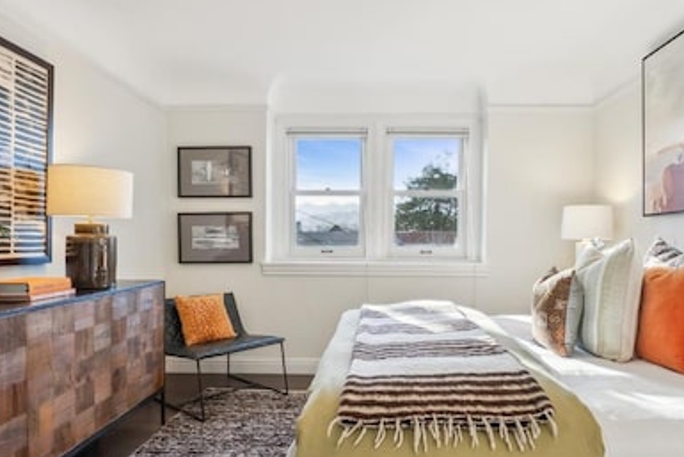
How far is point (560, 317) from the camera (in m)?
1.975
